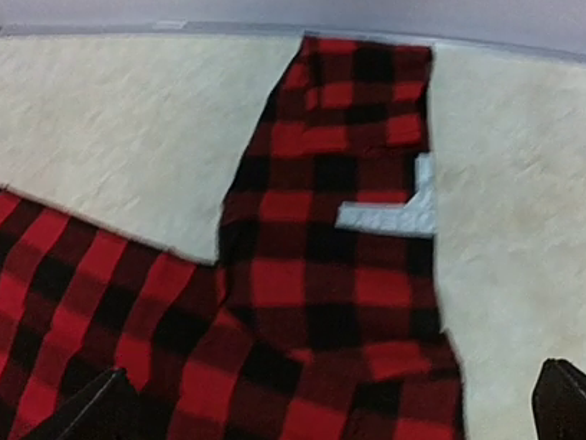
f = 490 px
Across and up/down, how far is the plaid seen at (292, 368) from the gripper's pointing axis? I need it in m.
left 0.028 meters, then down 0.192 meters
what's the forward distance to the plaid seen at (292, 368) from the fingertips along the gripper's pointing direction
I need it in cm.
16.8 centimeters
